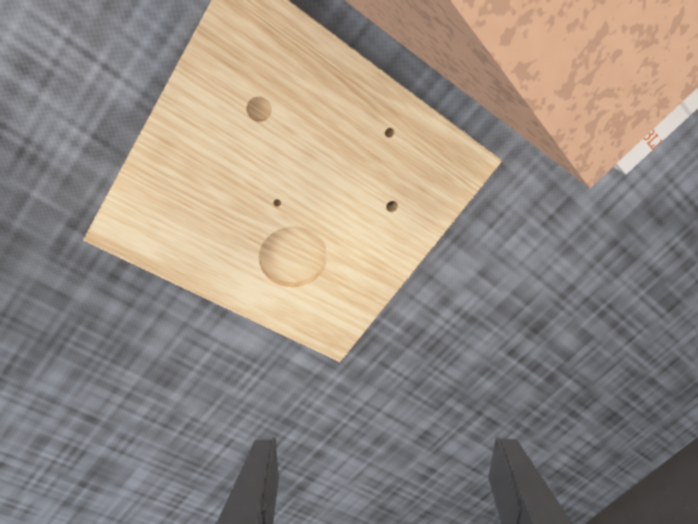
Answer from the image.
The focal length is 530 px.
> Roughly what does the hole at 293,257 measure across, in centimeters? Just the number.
3.8
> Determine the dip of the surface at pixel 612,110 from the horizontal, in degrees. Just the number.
20
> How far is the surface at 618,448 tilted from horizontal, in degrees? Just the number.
0
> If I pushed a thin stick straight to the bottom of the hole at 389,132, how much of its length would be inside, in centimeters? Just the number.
0.8
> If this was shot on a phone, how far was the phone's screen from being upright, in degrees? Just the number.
61
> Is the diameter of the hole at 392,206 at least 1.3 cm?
No
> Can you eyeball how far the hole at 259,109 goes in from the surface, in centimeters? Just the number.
0.5
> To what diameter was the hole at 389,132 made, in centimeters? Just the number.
0.5
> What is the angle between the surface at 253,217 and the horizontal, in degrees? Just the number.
0
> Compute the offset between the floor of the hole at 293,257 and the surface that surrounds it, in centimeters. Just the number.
0.6
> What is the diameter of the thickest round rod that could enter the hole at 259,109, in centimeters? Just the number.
1.2
